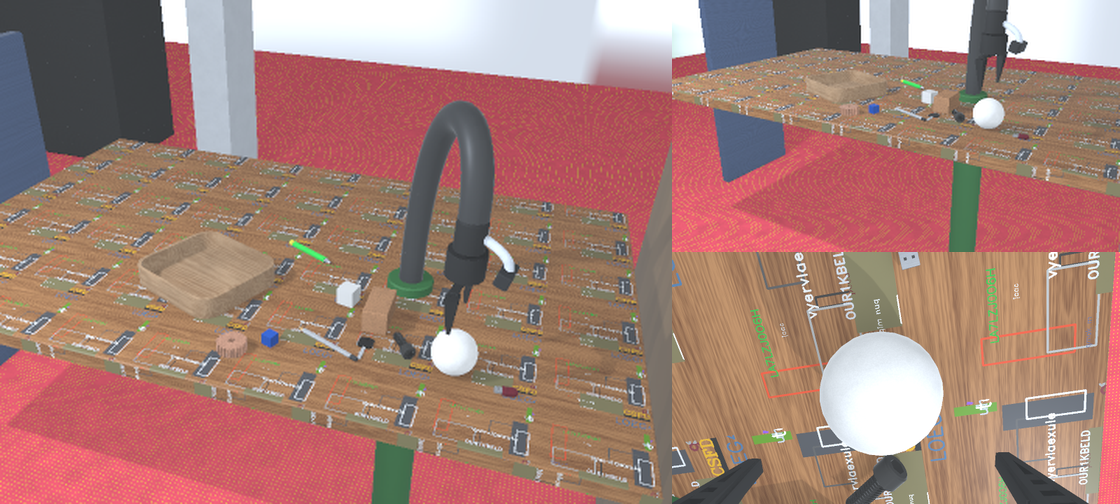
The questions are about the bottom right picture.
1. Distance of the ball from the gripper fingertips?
3.7 centimeters.
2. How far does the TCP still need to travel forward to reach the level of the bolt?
8.5 centimeters.
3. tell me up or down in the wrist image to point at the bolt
Down.
